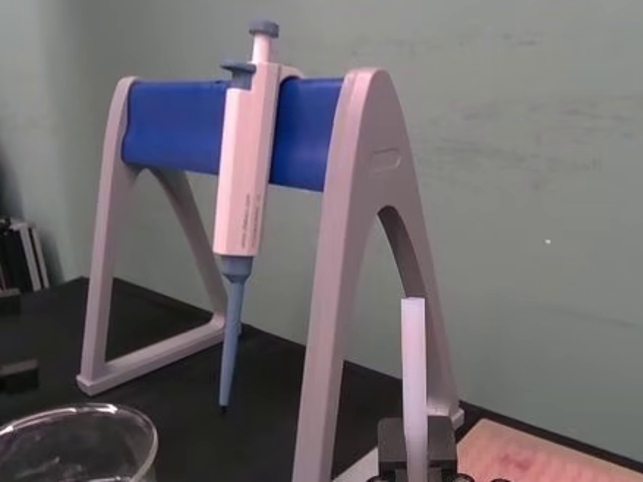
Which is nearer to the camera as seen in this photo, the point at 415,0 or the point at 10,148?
the point at 415,0

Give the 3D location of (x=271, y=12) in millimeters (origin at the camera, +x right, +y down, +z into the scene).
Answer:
(-74, -346, 875)

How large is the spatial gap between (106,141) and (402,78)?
1.289ft

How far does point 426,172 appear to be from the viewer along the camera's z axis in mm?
761

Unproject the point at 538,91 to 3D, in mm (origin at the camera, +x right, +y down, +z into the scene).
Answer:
(246, -170, 631)

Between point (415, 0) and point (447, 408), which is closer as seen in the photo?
point (447, 408)

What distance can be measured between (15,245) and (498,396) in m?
1.329

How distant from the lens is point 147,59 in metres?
1.120

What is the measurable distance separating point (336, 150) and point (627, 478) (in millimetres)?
242

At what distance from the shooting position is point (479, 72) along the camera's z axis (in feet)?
2.207

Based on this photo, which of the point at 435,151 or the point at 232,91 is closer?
the point at 232,91

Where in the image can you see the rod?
(415,356)

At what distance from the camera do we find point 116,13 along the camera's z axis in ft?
3.769

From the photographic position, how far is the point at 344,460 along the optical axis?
1.384 feet

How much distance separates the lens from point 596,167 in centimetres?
60.9

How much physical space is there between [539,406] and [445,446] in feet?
2.169

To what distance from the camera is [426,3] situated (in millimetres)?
695

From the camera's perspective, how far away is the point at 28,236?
160.3cm
